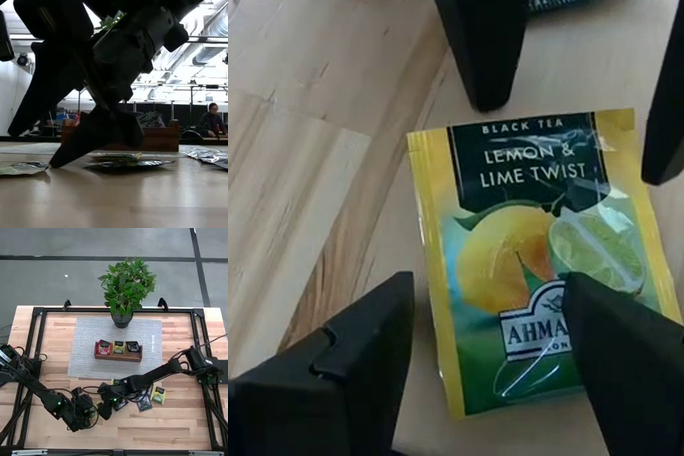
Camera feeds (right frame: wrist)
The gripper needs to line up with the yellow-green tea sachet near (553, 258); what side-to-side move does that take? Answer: My estimate is 1.4 centimetres right.
